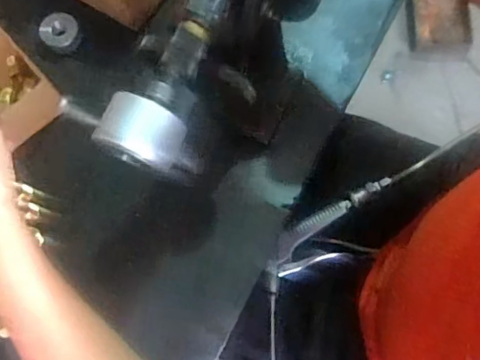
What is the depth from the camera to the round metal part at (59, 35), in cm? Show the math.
Edges: (37, 34), (81, 34)
True size parallel to the image plane ≈ 4.2 cm
Size in the image = 81 - 37 = 44 px
Focal length ≈ 520 px
Depth = focal length × true size / size in the image = 520 × 4.2 / 44 = 49.6 cm
